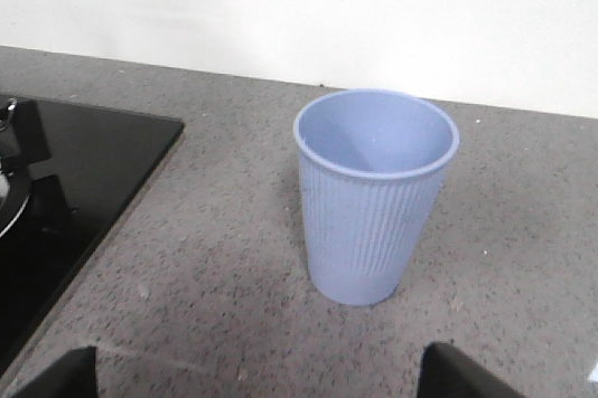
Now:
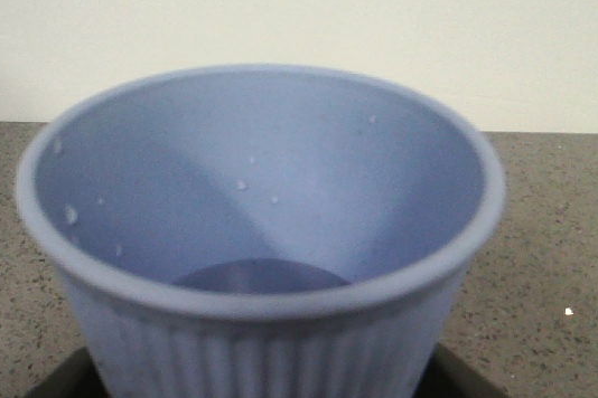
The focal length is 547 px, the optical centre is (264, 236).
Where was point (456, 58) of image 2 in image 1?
[524, 53]
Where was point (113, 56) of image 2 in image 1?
[289, 35]
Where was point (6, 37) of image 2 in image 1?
[224, 19]
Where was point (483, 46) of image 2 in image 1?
[544, 47]
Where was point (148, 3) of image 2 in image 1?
[317, 4]
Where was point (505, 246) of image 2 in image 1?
[521, 183]
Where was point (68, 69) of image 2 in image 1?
[259, 42]
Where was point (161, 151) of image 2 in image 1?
[334, 116]
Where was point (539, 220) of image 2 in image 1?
[551, 170]
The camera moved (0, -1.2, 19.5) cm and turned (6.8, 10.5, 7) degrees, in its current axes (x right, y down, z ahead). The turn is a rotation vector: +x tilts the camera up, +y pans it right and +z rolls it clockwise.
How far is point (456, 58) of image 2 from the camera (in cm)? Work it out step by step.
Match in image 1: (524, 53)
Lens distortion: small
With the camera's turn undone = (524, 53) rotated by (-6.8, -10.5, -7) degrees = (386, 110)
Shift in x = 386 - 456 = -70 px
Pixels from centre = 386 - 264 = 122 px
Depth = (focal length * move right - pixels from centre * move ahead) / shift = (547 * 0 - 122 * 19.5) / (-70) = (0 - 2379) / (-70) = -2379 / (-70) = 34.0 cm
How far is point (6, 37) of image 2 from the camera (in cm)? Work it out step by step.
Match in image 1: (224, 19)
Lens distortion: small
With the camera's turn undone = (224, 19) rotated by (-6.8, -10.5, -7) degrees = (102, 98)
Shift in x = 102 - 6 = 96 px
Pixels from centre = 102 - 264 = -162 px
Depth = (focal length * move right - pixels from centre * move ahead) / shift = (547 * 0 - (-162) * 19.5) / 96 = (0 - (-3159)) / 96 = 3159 / 96 = 32.9 cm
